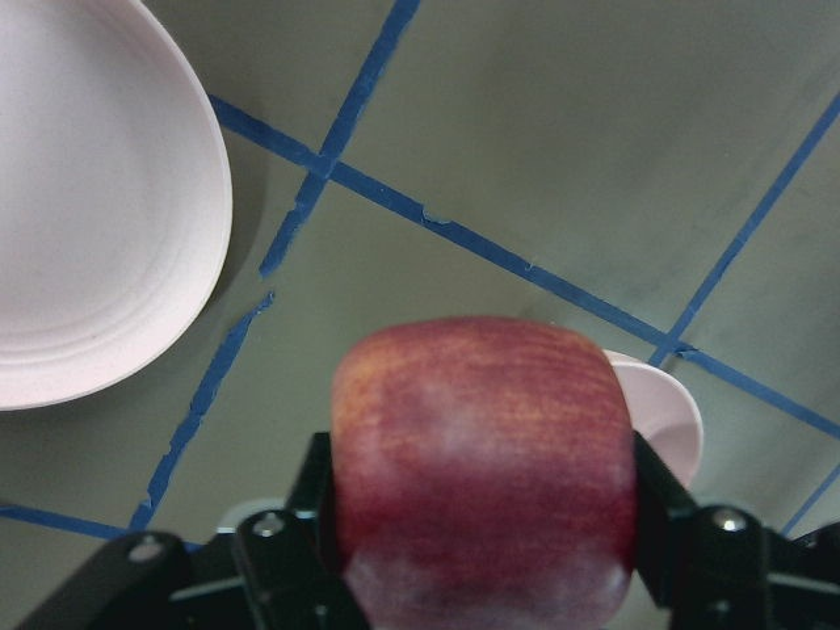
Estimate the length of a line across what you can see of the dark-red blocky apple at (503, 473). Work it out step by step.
Actual size ≈ 6.3 cm
Edge pixels: (335, 473), (634, 473)
Size in pixels = 634 - 335 = 299 px
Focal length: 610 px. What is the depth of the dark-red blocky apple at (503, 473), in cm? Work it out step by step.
Distance from the camera = focal length * actual size / size in pixels = 610 * 6.3 / 299 = 12.9 cm
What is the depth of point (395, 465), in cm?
12.4
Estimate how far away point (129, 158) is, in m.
0.261
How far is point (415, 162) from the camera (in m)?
0.299
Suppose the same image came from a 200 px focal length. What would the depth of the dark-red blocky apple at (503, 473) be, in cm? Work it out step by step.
Distance from the camera = focal length * actual size / size in pixels = 200 * 6.3 / 299 = 4.2 cm
